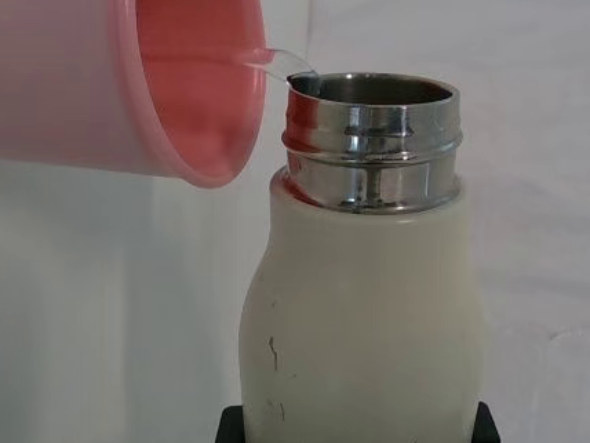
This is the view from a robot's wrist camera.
the point at (501, 276) depth: 40.2 cm.
the point at (149, 308) depth (from camera): 25.8 cm.
the point at (138, 7) z distance from camera: 15.9 cm.
the point at (170, 382) z distance from camera: 27.5 cm.
